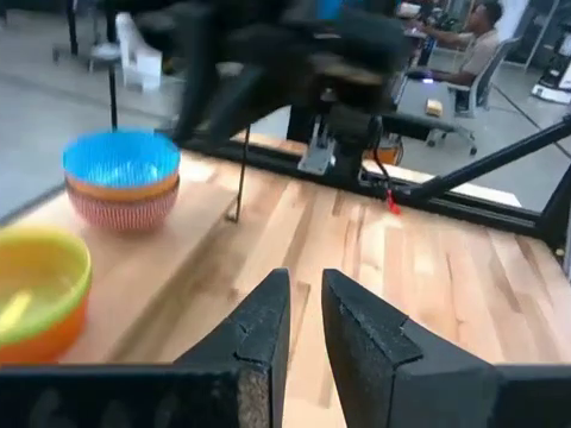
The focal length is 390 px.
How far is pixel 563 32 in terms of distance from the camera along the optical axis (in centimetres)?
440.5

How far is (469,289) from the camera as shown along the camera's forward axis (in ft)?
1.684

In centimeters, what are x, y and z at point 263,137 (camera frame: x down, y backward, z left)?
(-16.3, -82.0, 4.8)

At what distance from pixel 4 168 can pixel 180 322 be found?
7.286 ft

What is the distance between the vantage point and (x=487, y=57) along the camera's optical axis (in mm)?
3188

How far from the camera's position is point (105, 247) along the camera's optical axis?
1.324 feet

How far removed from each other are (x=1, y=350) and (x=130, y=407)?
0.881ft

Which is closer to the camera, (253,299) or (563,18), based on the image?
(253,299)

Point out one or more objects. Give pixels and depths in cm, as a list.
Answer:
- blue bowl [120,161]: 43.4 cm

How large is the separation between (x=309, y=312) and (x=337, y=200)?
26.9 centimetres

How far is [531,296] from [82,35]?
183.73 inches

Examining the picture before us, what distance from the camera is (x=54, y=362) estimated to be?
28.0 cm

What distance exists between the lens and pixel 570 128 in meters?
0.577

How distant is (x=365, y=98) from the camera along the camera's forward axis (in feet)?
0.733

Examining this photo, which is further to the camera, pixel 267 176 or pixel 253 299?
pixel 267 176

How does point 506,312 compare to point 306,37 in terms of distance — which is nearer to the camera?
point 306,37

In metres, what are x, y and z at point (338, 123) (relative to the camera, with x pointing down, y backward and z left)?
(-0.151, -0.646, -0.087)

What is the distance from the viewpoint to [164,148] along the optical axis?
43.1cm
